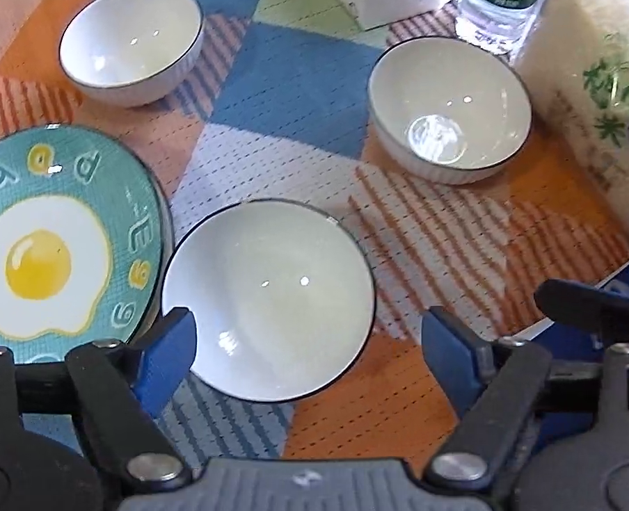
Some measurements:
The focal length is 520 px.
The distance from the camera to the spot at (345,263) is 30.5 cm.
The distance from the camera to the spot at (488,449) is 6.8 cm.
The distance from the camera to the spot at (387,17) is 43.5 cm.
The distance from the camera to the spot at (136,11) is 38.8 cm.
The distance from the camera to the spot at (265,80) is 41.7 cm.
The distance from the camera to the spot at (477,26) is 40.7 cm.
